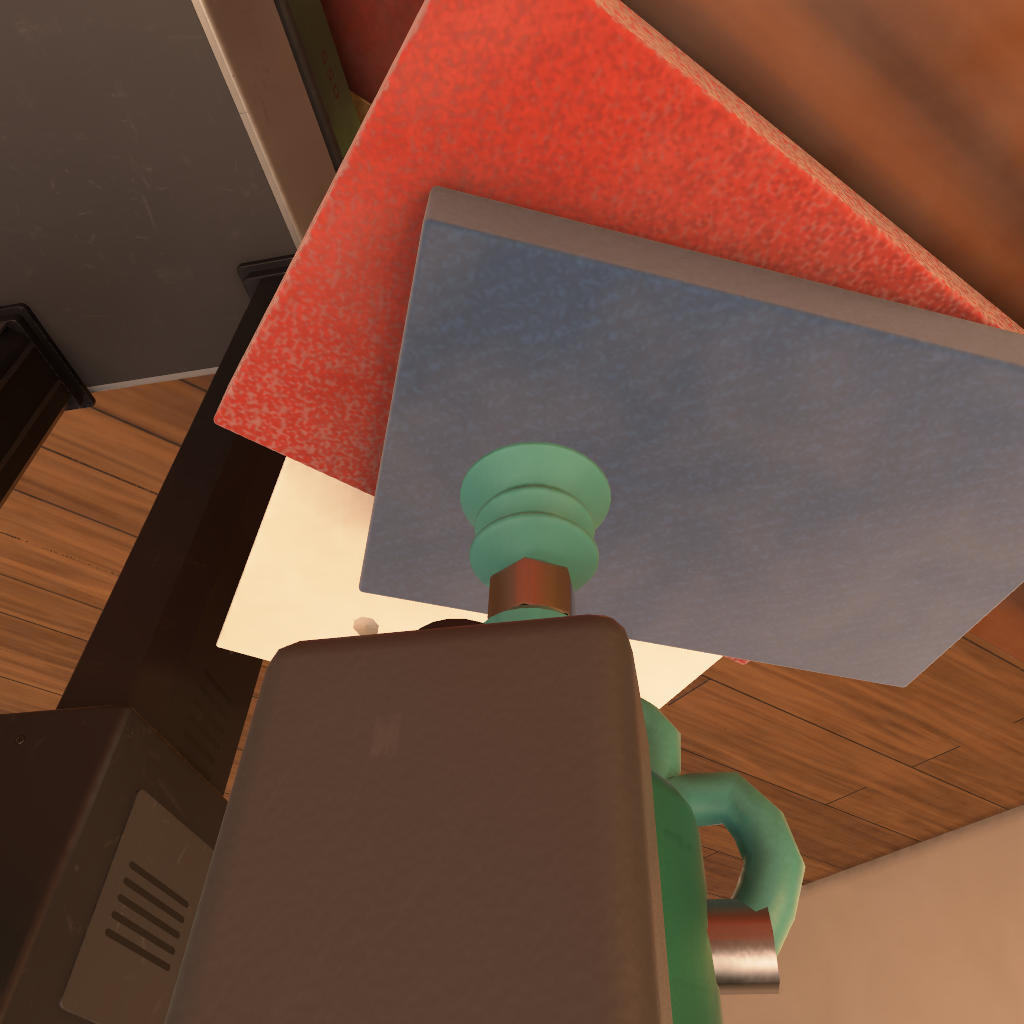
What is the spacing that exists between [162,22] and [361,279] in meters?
0.609

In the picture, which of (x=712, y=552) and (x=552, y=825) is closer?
(x=552, y=825)

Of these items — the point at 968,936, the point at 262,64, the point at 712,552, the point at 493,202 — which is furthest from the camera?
the point at 968,936

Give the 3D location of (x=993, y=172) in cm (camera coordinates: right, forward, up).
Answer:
(14.3, 24.3, 10.1)

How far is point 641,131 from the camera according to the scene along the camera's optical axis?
0.696 ft

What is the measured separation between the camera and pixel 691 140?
8.40 inches

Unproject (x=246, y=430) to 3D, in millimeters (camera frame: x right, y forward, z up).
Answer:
(-95, 291, 29)

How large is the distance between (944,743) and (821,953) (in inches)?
38.33

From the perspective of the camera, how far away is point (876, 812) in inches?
89.84

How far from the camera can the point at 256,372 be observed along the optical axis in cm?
27.3

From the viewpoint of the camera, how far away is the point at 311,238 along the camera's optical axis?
237 millimetres

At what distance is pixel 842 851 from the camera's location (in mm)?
2483

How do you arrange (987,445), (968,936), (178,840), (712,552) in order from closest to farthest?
(987,445) < (712,552) < (178,840) < (968,936)

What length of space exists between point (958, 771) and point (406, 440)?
2284 millimetres

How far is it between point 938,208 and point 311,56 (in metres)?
0.724

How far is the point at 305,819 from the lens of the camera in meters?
0.059

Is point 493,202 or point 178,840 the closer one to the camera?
point 493,202

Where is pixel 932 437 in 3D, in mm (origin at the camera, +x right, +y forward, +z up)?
(131, 254, 23)

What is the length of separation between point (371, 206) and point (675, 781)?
0.188 metres

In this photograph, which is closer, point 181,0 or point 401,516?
point 401,516

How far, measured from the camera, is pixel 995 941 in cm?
213.2

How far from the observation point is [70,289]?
87.5 cm

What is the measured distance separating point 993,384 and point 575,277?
0.420 ft
